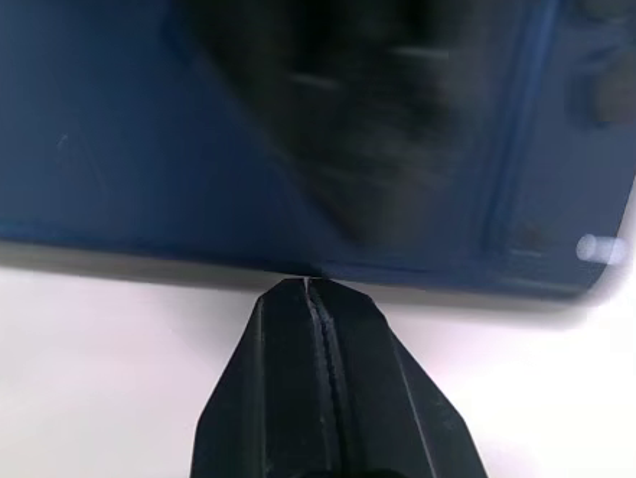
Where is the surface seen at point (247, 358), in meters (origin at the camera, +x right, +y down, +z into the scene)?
(-0.009, 0.015, 0.070)

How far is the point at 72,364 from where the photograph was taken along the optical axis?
0.300 feet

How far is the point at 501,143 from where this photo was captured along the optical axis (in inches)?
4.67

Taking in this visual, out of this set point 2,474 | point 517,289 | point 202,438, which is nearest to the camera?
point 202,438

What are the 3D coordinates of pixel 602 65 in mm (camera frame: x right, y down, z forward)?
(60, -37, 129)

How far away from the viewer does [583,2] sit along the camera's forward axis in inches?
4.84

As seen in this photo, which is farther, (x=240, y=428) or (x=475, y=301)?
(x=475, y=301)

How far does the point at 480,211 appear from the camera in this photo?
0.12 metres

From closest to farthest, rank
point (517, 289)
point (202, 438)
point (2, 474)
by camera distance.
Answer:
point (202, 438) < point (2, 474) < point (517, 289)

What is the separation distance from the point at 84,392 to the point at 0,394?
0.01m

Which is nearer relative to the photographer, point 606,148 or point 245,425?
point 245,425

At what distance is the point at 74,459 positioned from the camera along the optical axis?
3.50 inches

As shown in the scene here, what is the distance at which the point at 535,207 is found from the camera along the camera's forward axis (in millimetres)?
125

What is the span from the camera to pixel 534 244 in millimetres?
125

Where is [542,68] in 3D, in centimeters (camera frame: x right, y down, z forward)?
(4.5, -3.4, 12.1)

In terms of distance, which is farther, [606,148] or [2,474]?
[606,148]

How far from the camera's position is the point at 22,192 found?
8.5cm

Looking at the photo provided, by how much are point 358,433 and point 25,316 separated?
61 mm

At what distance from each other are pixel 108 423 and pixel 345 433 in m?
0.05

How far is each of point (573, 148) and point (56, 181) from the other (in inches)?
4.13

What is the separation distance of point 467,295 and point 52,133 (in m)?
0.09

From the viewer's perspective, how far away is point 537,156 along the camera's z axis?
12.3 centimetres

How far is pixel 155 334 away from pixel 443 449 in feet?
0.18
